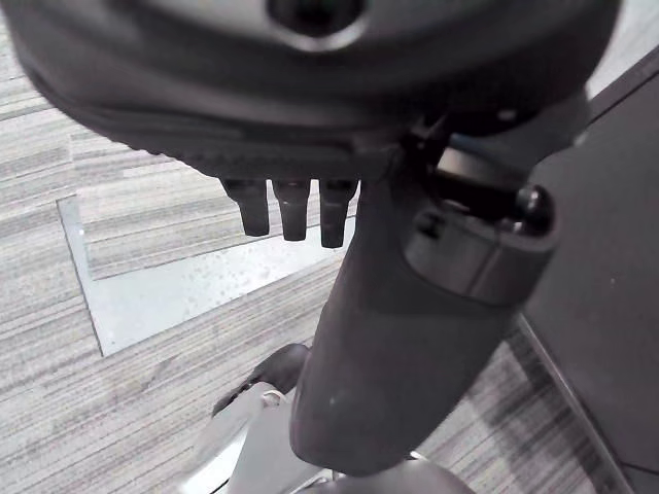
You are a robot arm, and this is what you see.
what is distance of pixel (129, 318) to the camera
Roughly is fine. 56 centimeters
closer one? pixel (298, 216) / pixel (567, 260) pixel (298, 216)
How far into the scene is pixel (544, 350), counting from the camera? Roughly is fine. 44 centimeters
